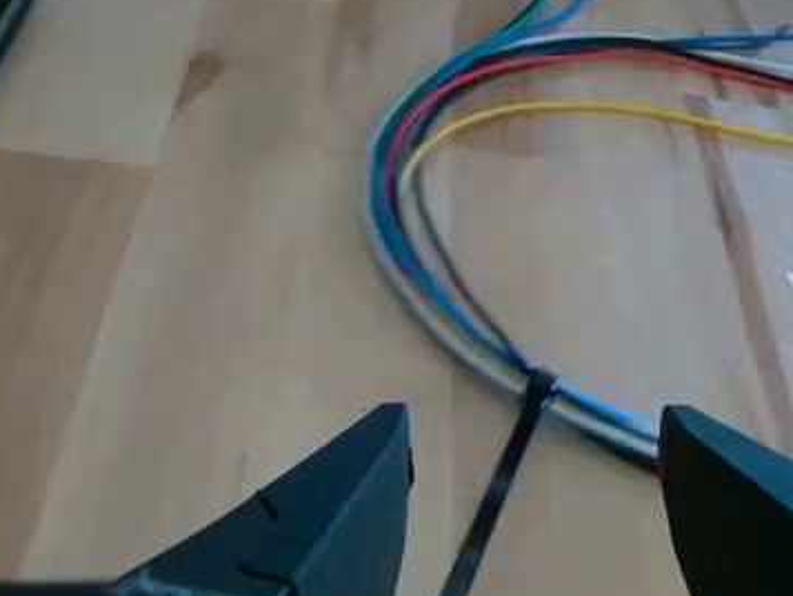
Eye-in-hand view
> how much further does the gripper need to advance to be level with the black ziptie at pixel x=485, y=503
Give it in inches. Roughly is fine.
2
